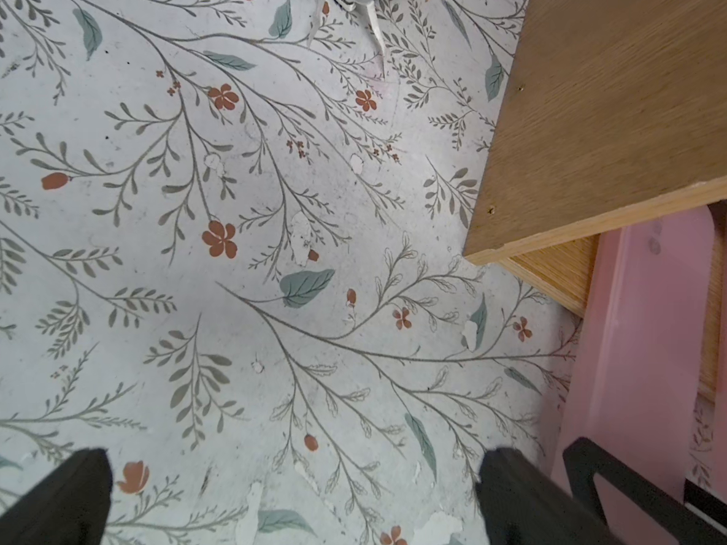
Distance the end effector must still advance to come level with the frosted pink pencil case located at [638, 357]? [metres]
0.120 metres
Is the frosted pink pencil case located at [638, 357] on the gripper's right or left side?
right
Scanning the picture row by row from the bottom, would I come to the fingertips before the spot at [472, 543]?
no
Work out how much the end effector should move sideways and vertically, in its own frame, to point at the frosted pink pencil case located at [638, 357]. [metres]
right by 0.192 metres; down by 0.077 metres
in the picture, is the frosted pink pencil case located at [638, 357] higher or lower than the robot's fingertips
higher
